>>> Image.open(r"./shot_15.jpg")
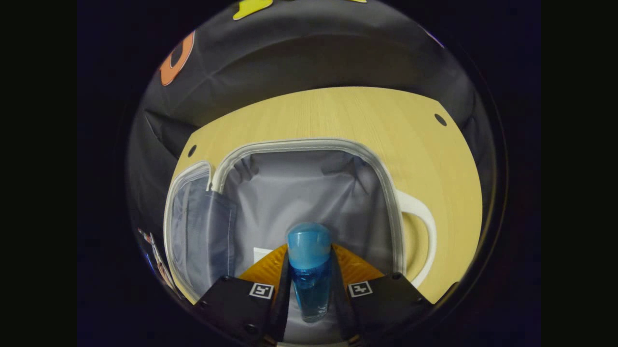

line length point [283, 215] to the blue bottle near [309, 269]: 125 mm
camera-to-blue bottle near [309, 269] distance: 103 mm
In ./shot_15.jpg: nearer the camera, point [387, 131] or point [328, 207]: point [328, 207]
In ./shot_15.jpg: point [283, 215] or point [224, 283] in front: point [224, 283]
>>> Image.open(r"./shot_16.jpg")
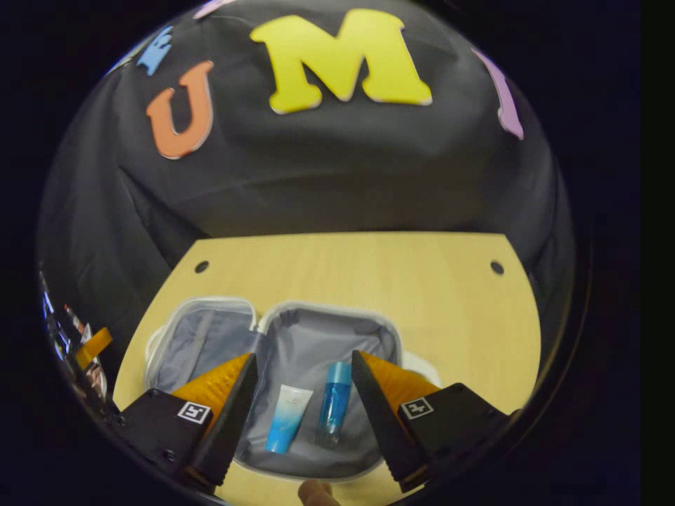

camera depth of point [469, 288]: 421 mm
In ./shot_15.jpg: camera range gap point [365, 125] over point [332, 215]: 105 mm
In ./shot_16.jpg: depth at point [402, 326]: 372 mm
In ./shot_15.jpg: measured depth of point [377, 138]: 288 mm
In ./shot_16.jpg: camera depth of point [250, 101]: 375 mm
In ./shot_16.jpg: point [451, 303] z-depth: 398 mm
